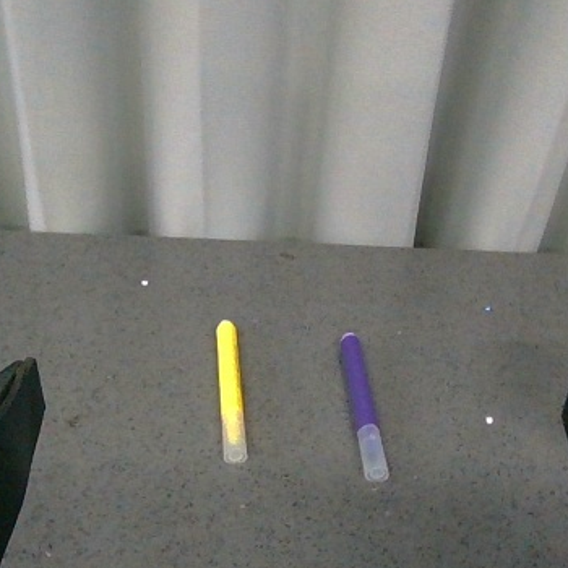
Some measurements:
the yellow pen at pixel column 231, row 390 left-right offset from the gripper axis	Left by 0.013 m.
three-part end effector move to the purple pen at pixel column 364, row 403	Right by 0.081 m / down by 0.251 m / forward by 0.264 m.
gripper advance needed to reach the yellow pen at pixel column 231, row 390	0.277 m.
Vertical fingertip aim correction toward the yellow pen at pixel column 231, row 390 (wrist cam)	Down.
